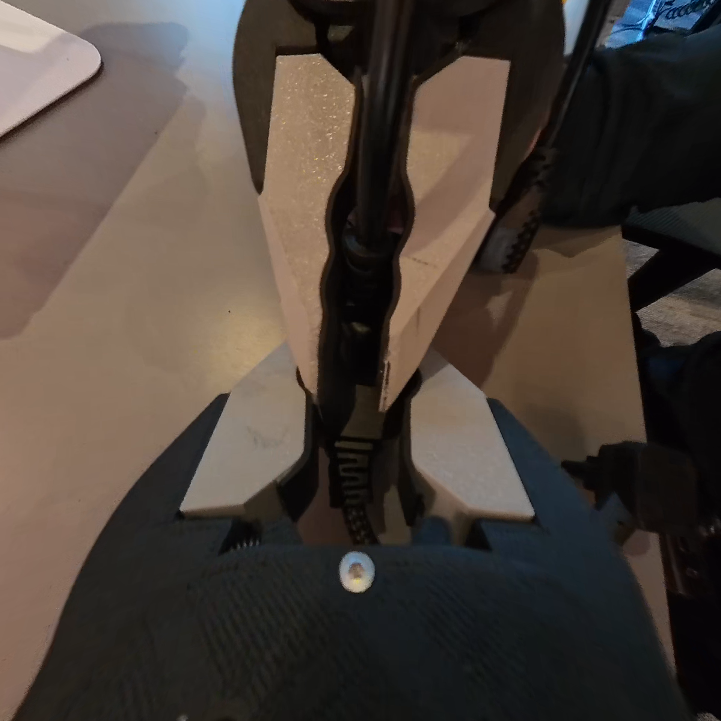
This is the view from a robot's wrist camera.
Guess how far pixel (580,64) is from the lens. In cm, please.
approx. 11.2 cm
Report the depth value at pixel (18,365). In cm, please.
approx. 14.7 cm
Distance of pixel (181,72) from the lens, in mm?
approx. 230 mm
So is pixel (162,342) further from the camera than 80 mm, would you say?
yes
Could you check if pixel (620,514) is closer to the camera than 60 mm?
no
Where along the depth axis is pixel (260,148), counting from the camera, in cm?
approx. 8.8 cm
